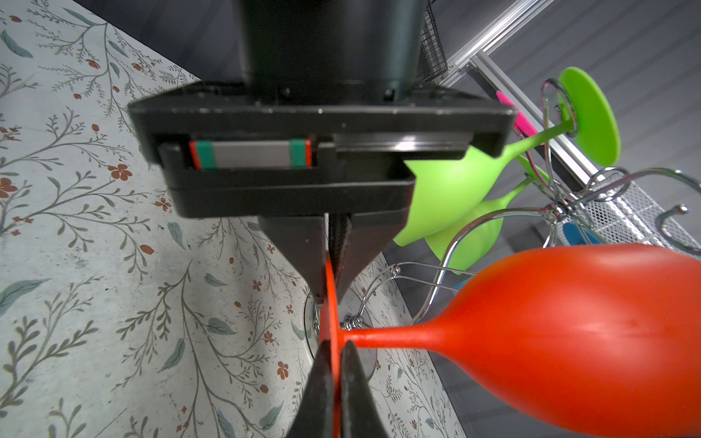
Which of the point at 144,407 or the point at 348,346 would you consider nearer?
the point at 348,346

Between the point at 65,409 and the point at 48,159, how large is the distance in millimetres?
181

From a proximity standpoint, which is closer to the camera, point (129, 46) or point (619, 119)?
point (129, 46)

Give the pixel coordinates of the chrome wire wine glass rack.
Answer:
[558, 210]

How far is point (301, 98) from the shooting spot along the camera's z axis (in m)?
0.062

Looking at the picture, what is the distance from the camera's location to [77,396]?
154mm

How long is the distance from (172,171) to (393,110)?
0.184 ft

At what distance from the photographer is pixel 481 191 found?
21.3 centimetres

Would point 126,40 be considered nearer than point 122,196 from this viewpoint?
No

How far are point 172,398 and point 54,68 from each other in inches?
12.54

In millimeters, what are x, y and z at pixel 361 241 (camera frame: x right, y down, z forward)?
(8, 9, 84)

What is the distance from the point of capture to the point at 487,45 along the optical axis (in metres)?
0.645

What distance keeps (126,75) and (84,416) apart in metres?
0.346

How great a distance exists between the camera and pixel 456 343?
112 mm

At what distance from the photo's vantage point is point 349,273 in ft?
0.329

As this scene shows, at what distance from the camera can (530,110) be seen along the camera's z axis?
563mm

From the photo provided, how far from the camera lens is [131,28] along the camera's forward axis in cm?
38.3

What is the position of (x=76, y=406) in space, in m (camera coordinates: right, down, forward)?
(-0.161, 0.112, 0.152)
